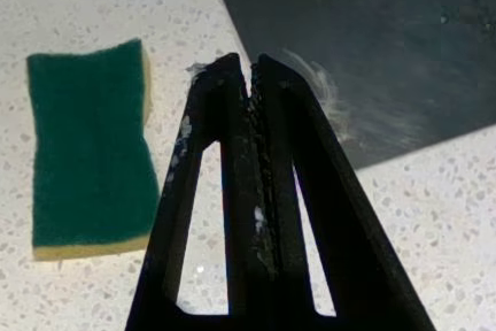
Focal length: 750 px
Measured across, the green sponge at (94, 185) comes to 5 cm.
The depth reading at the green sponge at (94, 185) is 33 cm.
